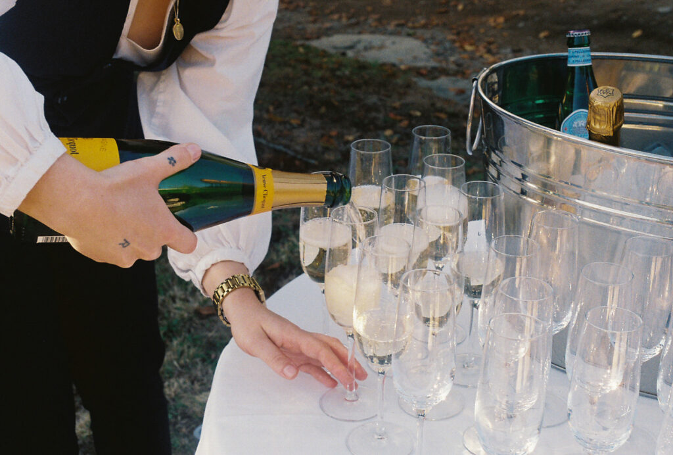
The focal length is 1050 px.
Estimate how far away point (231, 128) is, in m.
1.285
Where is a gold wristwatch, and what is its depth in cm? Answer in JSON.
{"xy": [233, 287], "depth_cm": 116.8}
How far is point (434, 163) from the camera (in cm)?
118.5
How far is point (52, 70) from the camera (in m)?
1.187
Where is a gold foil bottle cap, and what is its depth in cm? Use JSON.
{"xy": [605, 111], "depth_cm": 107.1}
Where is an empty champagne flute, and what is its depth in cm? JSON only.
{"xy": [559, 277], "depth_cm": 100.9}
